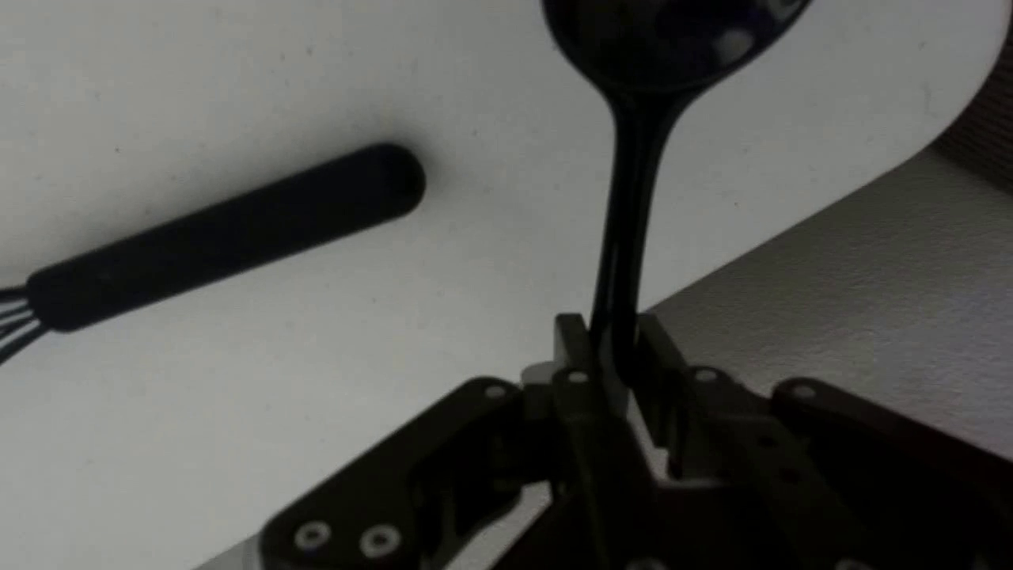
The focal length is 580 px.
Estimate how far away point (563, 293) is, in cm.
23.9
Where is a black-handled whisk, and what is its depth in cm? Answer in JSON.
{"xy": [237, 229], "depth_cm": 17.1}
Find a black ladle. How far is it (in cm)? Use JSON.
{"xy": [632, 134], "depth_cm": 12.9}
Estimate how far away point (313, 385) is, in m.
0.253
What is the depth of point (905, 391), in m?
0.377
